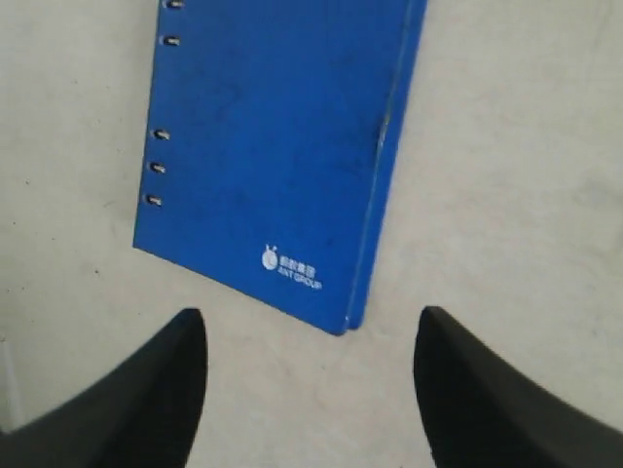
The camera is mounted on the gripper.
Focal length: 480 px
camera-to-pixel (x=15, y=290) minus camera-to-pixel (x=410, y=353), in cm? 34.6
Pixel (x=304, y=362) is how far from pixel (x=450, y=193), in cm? 11.7
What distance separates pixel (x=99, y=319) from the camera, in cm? 37.3
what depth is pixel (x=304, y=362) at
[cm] 25.4
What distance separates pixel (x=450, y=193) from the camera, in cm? 20.7
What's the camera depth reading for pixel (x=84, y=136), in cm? 37.6
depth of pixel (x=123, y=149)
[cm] 34.6
